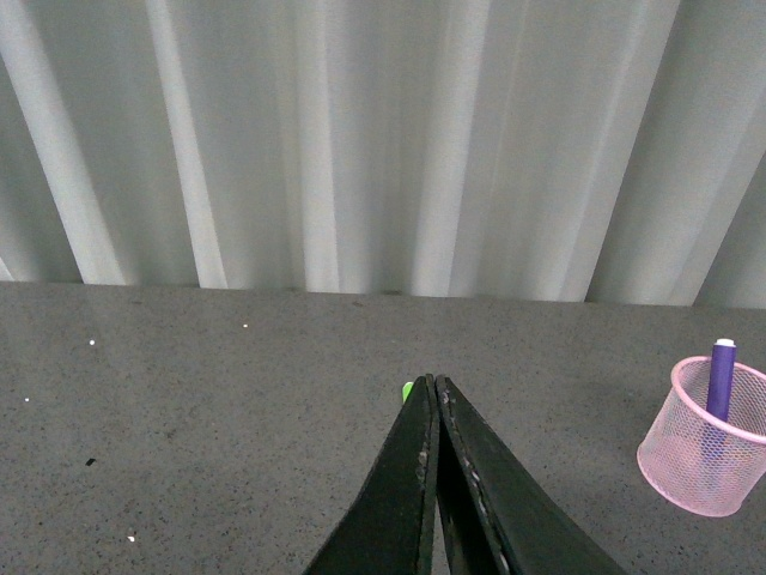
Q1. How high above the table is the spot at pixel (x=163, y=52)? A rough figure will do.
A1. 291 mm

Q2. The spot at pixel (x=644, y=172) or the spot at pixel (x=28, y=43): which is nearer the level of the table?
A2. the spot at pixel (x=644, y=172)

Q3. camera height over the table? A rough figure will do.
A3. 335 mm

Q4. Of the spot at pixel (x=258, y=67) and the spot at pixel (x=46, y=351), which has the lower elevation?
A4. the spot at pixel (x=46, y=351)

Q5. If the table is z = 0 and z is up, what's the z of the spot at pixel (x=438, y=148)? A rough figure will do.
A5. 203 mm

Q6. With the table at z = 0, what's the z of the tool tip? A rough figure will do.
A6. 265 mm

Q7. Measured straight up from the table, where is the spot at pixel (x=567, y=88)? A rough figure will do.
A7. 272 mm

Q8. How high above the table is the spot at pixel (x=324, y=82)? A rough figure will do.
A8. 269 mm

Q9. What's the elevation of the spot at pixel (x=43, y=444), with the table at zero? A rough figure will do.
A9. 0 mm

